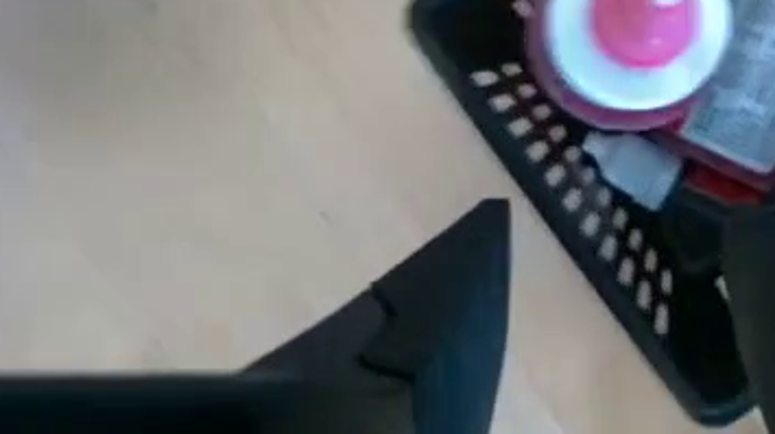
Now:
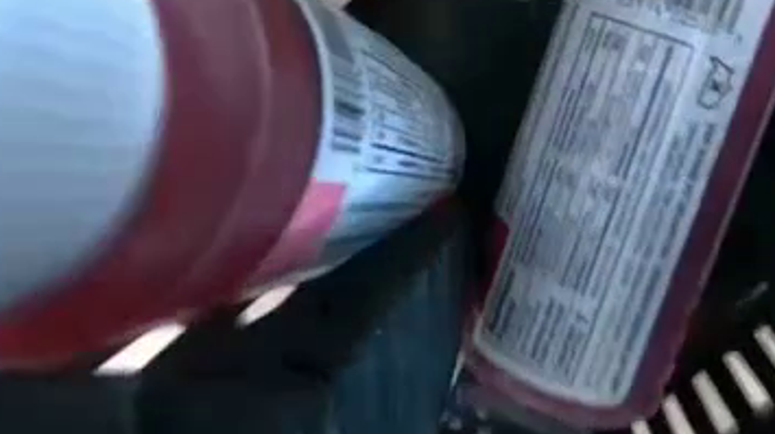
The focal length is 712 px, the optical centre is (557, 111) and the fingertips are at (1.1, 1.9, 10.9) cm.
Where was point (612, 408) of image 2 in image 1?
[766, 175]
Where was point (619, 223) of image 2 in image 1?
out of view
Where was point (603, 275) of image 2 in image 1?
[773, 94]
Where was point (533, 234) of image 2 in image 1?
[732, 69]
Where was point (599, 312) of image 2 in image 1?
[768, 116]
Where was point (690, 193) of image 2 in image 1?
out of view
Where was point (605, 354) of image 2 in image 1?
[768, 141]
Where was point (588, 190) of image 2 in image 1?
[770, 44]
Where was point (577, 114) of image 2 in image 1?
[765, 1]
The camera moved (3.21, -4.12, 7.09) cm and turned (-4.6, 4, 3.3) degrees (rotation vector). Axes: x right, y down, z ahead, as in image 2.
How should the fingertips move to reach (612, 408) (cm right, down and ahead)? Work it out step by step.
In image 1: (766, 175)
Lens distortion: small
Corrected for the turn = (766, 175) rotated by (4.6, -4, -3.3) degrees = (714, 107)
Disparity in y = 107 - 408 = -301 px
Pixels from centre = 107 - 111 = -4 px
Depth = (focal length * move down - pixels from centre * move ahead) / disparity = (712 * (-4.12) - (-4) * 7.09) / (-301) = (-2933.44 - (-28.36)) / (-301) = -2905.08 / (-301) = 9.7 cm
Right of the camera = (x - centre x) * depth / focal length = (612 - 557) * 9.7 / 712 = 0.7 cm
Down from the camera = (y - centre y) * depth / focal length = (408 - 111) * 9.7 / 712 = 4.0 cm
Offset = (right, down, depth) - fingertips = (0.7, 4.0, 9.7) - (1.1, 1.9, 10.9) = (-0.4, 2.1, -1.2) cm
Between the fingers? maybe
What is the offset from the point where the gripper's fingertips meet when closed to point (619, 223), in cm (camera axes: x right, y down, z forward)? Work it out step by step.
In image 1: out of view, so can't triangulate
Estimated depth: about 8.9 cm
Right of the camera = (x - centre x) * depth / focal length = (619 - 557) * 8.9 / 712 = 0.8 cm
Down from the camera = (y - centre y) * depth / focal length = (223 - 111) * 8.9 / 712 = 1.4 cm
Offset = (right, down, depth) - fingertips = (0.8, 1.4, 8.9) - (1.1, 1.9, 10.9) = (-0.3, -0.5, -2.0) cm
Between the fingers? maybe
